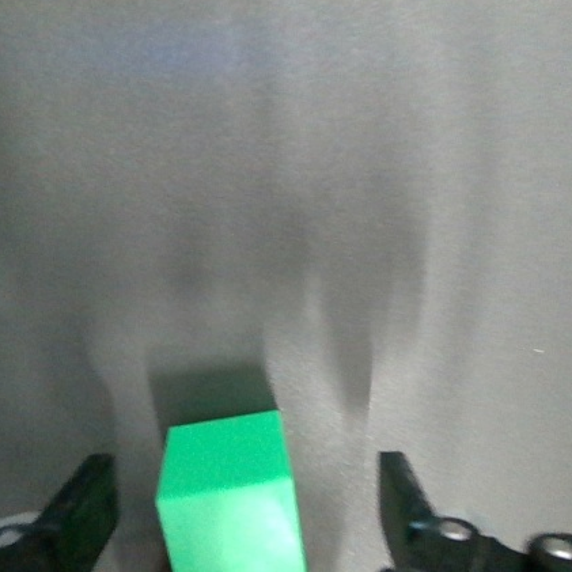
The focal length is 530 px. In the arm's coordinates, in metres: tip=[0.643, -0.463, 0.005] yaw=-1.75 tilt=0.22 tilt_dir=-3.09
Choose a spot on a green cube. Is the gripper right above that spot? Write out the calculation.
Green cube: at (230, 508)
Where the gripper would land: (248, 494)
Error right in the image ≈ -0.004 m
Error up in the image ≈ 0.020 m, ignoring height (the point only appears below the landing spot because of the viewpoint)
Image right, in the arm's axes = (cos(yaw), sin(yaw)) = (cos(-1.75), sin(-1.75)) = (-0.178, -0.984)
Image up, in the arm's axes = (-sin(yaw), cos(yaw)) = (0.984, -0.178)
Move = error right × image right + error up × image up = -0.004 × (-0.178, -0.984) + 0.020 × (0.984, -0.178) = (0.020, 0.000) m
Target = tip + move = (0.643, -0.463) + (0.020, 0.000) = (0.663, -0.463) m
Length of the move = √(0.020² + 0.000²) = 0.02000 m
Lined up (within 0.02 m)? 0.02000 ≥ 0.02, so no
